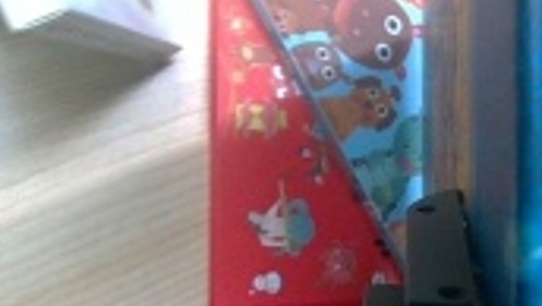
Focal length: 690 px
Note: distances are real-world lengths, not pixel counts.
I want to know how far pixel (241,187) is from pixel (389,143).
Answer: Around 0.078 meters.
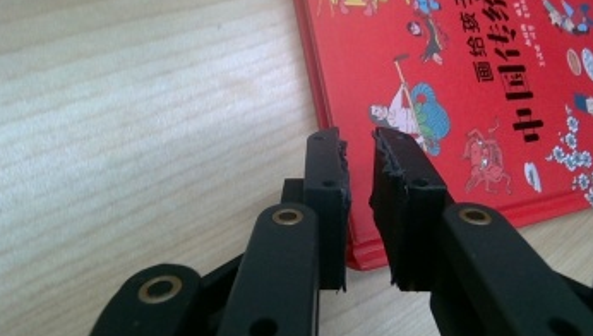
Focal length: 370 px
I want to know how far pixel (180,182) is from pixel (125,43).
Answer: Around 0.048 meters.
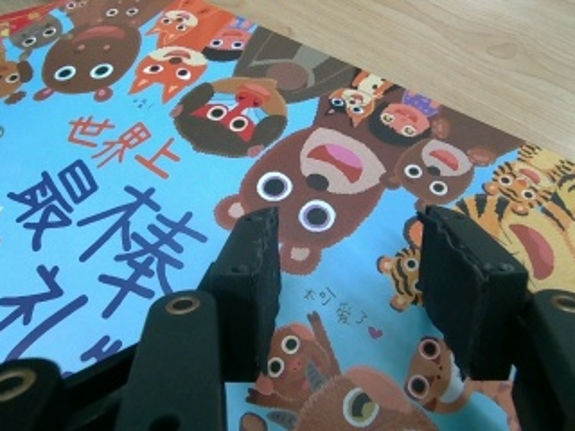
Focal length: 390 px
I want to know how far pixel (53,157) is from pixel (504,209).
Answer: Around 0.157 meters.
